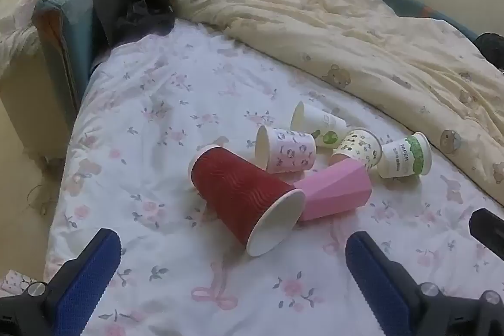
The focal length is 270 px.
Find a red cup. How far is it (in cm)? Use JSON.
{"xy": [258, 207], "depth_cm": 24.4}
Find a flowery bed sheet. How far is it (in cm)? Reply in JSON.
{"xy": [200, 334], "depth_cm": 21.1}
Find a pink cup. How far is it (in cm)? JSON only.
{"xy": [342, 188], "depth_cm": 30.1}
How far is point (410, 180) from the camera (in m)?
0.375
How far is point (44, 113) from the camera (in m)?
0.686
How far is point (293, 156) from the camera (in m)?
0.342
